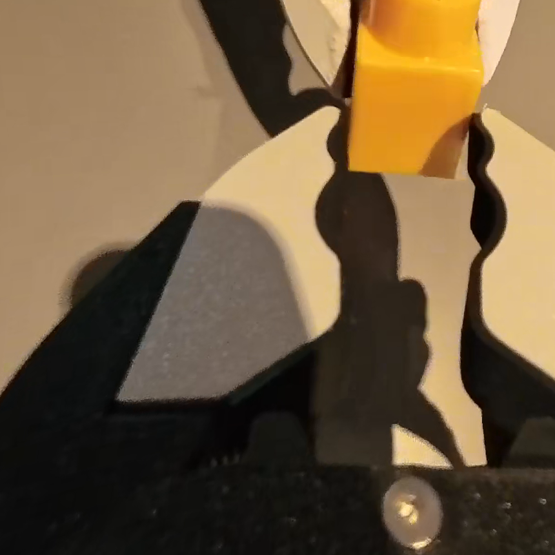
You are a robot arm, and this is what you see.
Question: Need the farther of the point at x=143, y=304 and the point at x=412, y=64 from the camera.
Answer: point at x=412, y=64

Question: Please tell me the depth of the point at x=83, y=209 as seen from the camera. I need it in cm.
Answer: 21

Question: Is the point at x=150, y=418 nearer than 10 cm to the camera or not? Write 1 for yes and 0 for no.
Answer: 1

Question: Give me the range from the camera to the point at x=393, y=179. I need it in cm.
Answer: 22

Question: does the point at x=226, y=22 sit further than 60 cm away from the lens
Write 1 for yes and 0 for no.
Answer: 0

